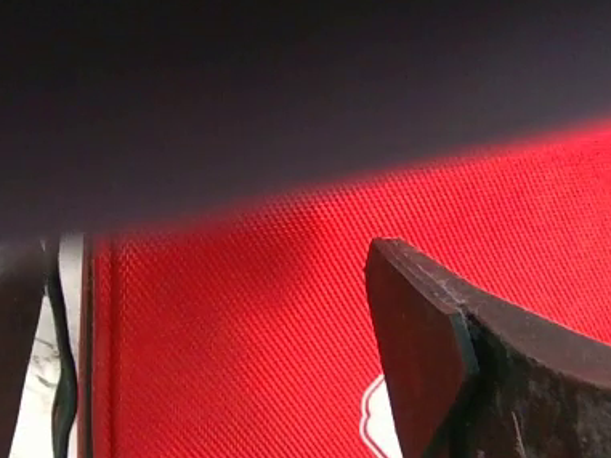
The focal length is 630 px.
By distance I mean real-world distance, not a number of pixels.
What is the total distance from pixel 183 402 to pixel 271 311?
36mm

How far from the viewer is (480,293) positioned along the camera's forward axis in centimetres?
11.0

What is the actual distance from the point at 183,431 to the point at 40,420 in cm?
11.9

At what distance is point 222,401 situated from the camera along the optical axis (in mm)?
185

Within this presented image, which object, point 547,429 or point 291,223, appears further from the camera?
point 291,223

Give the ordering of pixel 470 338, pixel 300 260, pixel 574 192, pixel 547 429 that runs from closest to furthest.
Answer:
pixel 547 429 → pixel 470 338 → pixel 300 260 → pixel 574 192

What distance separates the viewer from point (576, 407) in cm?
6.7

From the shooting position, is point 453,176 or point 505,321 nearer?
point 505,321

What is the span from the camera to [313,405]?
0.642 ft

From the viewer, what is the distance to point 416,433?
120mm

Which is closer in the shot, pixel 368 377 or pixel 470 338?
pixel 470 338

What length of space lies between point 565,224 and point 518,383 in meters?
0.155

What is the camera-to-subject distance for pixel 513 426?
81 mm

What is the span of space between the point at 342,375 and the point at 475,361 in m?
0.108

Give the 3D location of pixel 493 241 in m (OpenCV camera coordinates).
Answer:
(0.059, 0.003, 0.211)

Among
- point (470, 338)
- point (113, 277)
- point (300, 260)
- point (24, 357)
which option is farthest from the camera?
point (300, 260)

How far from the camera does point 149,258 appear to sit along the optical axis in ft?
0.544

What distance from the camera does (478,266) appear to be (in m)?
0.211

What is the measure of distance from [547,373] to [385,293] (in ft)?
0.213

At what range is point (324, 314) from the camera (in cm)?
19.0

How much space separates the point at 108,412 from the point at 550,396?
0.429ft

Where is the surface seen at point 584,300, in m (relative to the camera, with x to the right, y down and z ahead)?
(0.095, 0.024, 0.231)

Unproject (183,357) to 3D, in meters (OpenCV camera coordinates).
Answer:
(-0.034, 0.036, 0.177)
